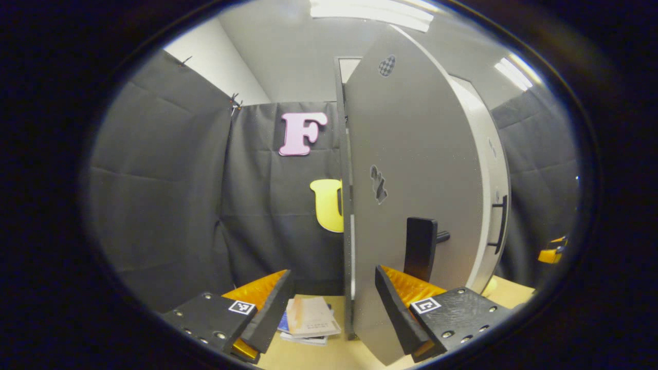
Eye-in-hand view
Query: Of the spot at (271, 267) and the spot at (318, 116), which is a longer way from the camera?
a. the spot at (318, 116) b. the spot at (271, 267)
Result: a
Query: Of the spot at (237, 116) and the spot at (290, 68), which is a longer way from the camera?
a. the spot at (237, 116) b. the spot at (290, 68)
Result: b
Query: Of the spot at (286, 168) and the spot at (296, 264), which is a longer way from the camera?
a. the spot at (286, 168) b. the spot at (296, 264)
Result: a
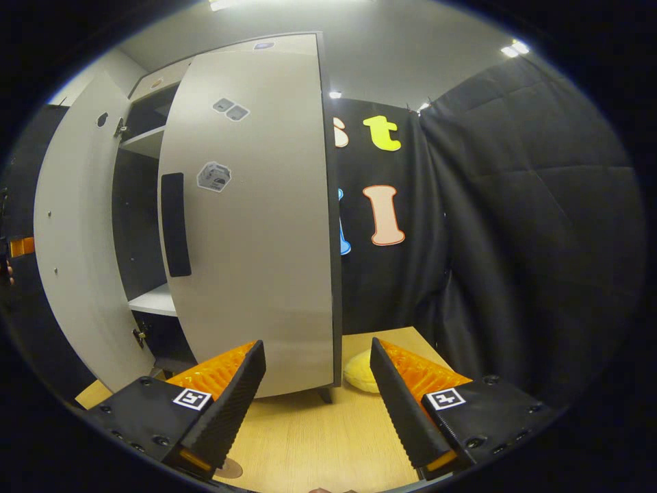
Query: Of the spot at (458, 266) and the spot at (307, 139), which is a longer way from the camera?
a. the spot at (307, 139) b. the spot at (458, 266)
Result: b
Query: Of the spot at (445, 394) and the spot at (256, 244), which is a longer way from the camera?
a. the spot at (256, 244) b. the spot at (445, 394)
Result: a
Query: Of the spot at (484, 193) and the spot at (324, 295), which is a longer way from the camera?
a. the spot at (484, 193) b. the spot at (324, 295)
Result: a
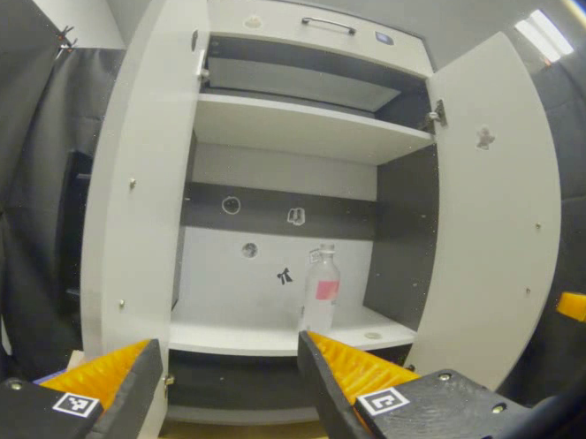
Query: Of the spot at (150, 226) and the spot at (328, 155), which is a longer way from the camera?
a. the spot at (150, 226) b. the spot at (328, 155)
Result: b
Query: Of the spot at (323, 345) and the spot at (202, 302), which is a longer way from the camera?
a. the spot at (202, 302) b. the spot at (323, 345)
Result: a
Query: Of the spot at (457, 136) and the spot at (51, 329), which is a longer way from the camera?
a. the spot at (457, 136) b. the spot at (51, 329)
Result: b
